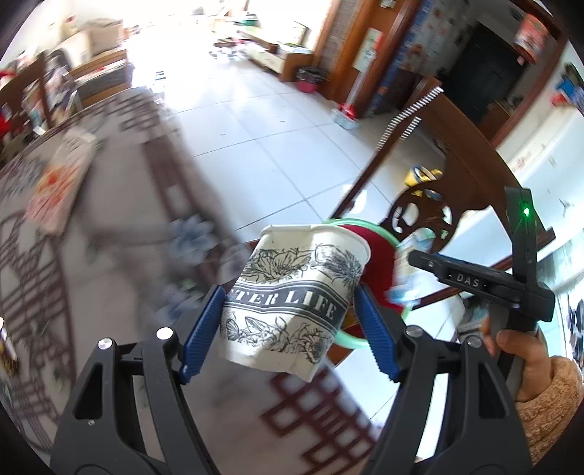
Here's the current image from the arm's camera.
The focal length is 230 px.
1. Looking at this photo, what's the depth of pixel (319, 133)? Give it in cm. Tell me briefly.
Pixel (319, 133) has a depth from the camera of 171.2 centimeters.
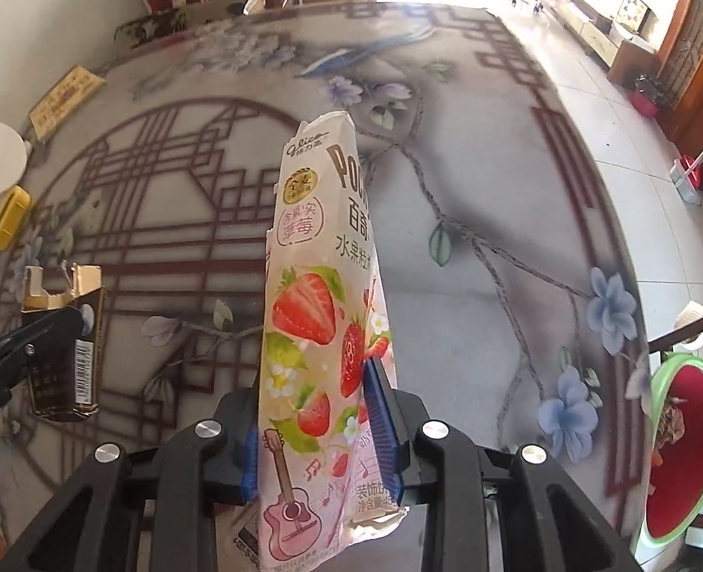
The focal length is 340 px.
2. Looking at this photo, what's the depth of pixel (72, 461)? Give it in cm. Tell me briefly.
Pixel (72, 461) has a depth from the camera of 17.6 centimeters.
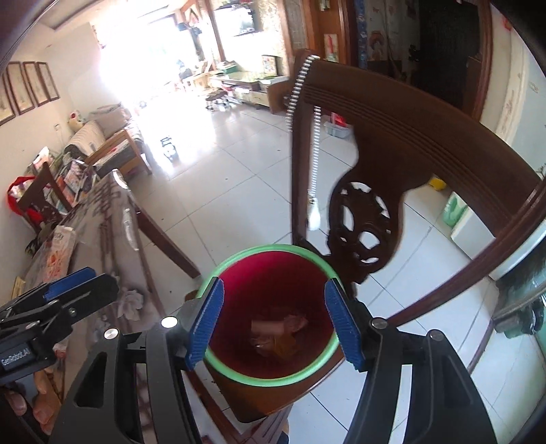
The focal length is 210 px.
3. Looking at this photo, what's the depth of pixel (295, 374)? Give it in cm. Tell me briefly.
Pixel (295, 374) has a depth from the camera of 25.2 centimeters.
